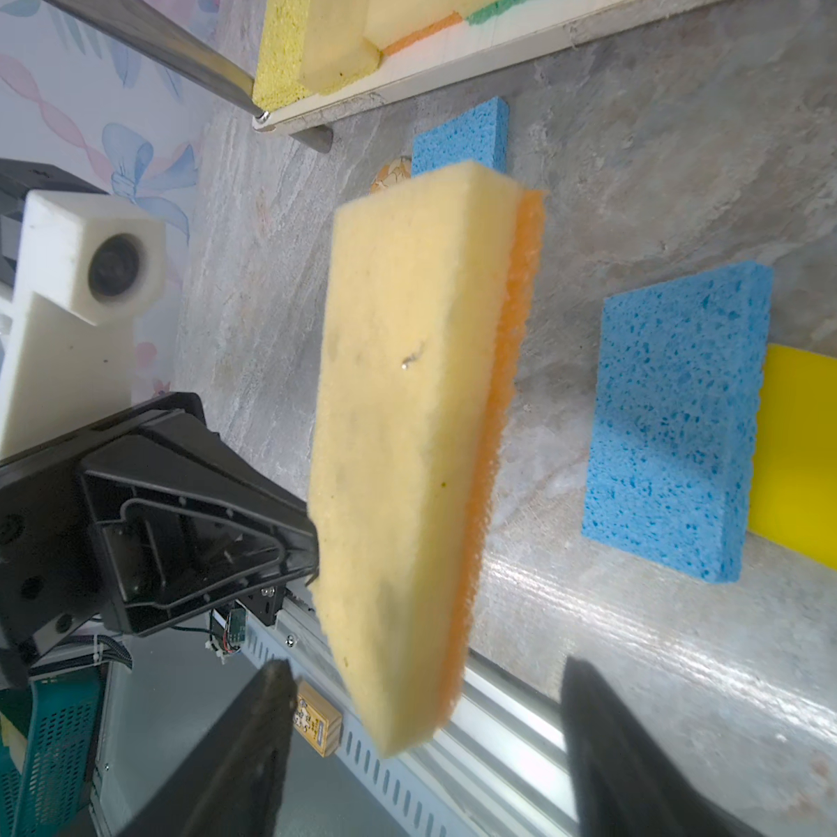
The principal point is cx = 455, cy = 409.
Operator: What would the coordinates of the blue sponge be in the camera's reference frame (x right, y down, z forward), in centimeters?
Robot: (11.0, 0.1, 20.6)
